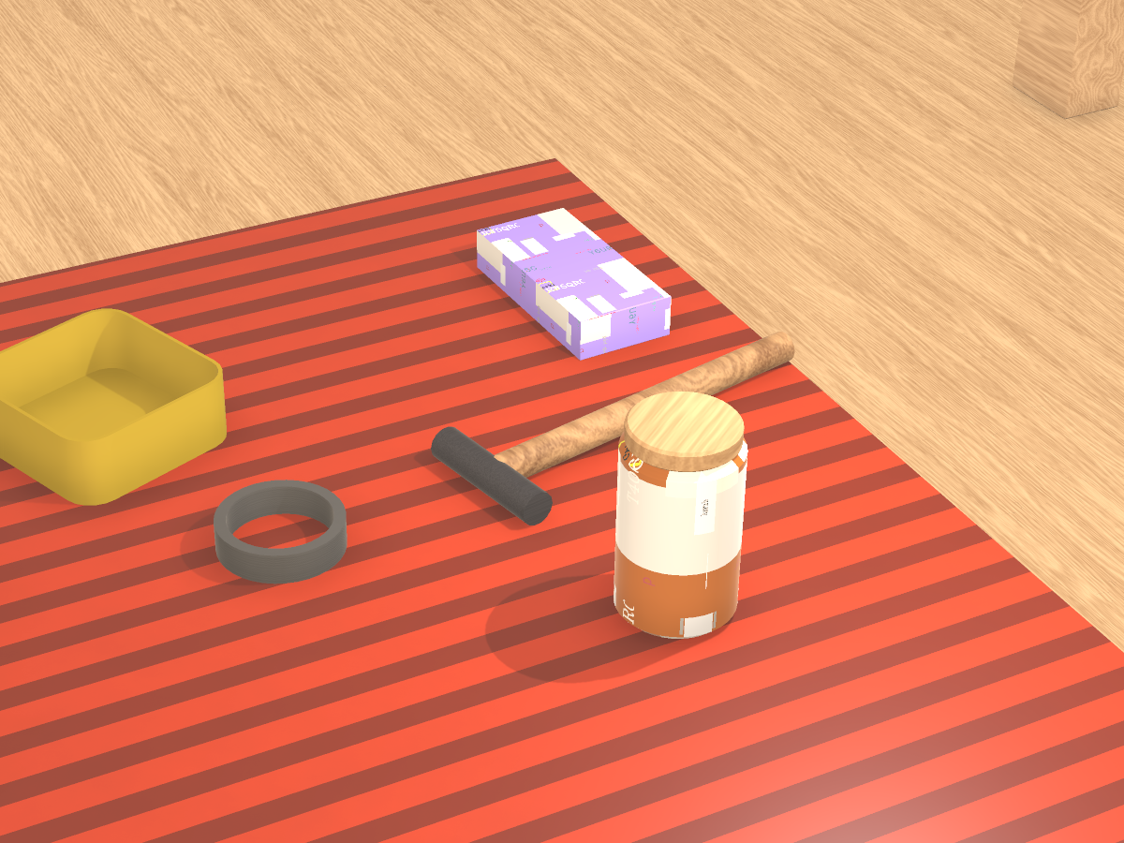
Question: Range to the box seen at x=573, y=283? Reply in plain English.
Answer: Along the camera's viewing axis, the box seen at x=573, y=283 is 1.96 m out.

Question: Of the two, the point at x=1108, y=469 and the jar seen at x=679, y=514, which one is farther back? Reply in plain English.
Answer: Of the point at x=1108, y=469 and the jar seen at x=679, y=514, the one sitting further away is the point at x=1108, y=469.

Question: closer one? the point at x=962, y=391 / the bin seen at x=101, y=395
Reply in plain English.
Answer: Between the point at x=962, y=391 and the bin seen at x=101, y=395, the one closer to the camera is the bin seen at x=101, y=395.

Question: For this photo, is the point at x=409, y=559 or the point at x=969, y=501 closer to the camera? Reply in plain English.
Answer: Of the point at x=409, y=559 and the point at x=969, y=501, the camera is closer to the point at x=409, y=559.

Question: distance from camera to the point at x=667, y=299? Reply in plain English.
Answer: The camera sees the point at x=667, y=299 at a depth of 1.94 m.

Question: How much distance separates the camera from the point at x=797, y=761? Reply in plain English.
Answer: The point at x=797, y=761 lies at roughly 1.52 m from the camera.

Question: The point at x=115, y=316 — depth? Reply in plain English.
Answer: In this image, the depth of the point at x=115, y=316 is roughly 1.87 m.

